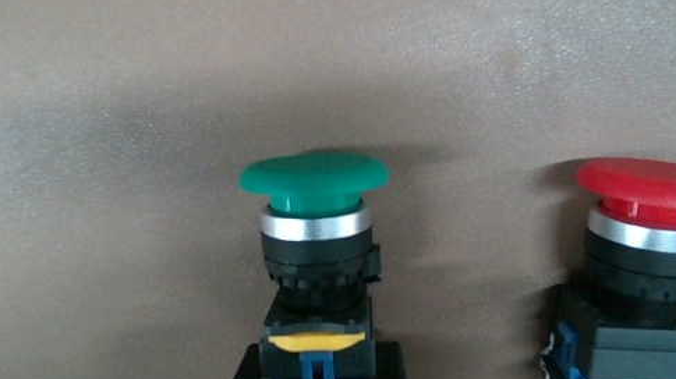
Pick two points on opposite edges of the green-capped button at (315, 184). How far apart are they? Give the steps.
True size: about 3.6 cm
Opposite edges: (243, 189), (386, 181)
Size in the image = sqrt((386 - 243)^2 + (189 - 181)^2) = 143 px
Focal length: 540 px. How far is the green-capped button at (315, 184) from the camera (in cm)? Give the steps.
Depth = focal length * true size / size in the image = 540 * 3.6 / 143 = 13.6 cm
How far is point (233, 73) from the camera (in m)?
0.16
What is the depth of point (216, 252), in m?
0.17
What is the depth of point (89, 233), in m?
0.17
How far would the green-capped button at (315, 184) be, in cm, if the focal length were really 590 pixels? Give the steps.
Depth = focal length * true size / size in the image = 590 * 3.6 / 143 = 14.9 cm
